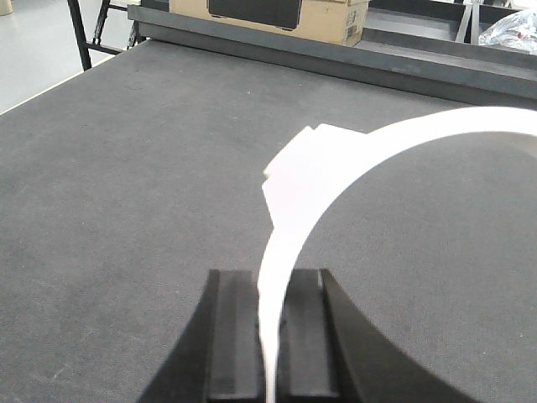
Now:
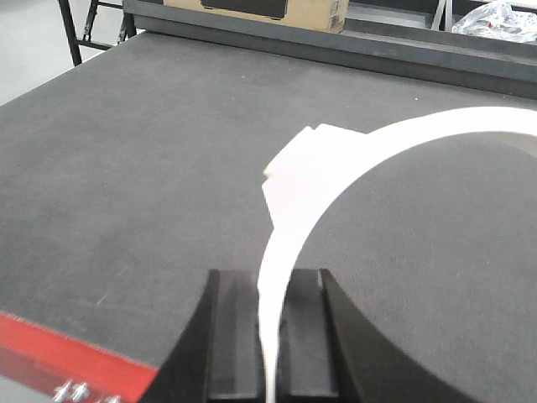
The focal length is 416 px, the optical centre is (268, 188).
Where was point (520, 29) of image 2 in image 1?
out of view
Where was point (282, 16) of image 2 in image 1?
[294, 26]
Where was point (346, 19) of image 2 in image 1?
[365, 29]
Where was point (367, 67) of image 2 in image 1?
[384, 84]
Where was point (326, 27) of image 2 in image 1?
[342, 39]
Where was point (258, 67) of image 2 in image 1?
[265, 82]
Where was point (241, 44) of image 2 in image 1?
[249, 56]
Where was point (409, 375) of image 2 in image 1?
on the gripper
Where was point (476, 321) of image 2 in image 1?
out of view
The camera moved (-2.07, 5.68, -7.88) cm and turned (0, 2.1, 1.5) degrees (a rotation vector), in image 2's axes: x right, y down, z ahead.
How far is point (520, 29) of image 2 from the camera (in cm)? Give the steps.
Same point in image 1: out of view, so can't triangulate
Depth by eye ≈ 156.2 cm
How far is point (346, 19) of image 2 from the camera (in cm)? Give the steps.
Same point in image 1: (365, 29)
Lens distortion: small
Without the rotation = (365, 29) rotated by (0, -2.1, -1.5) degrees = (345, 28)
Disparity in y = 28 - 19 = 9 px, too small to triangulate
Depth by eye ≈ 117.2 cm
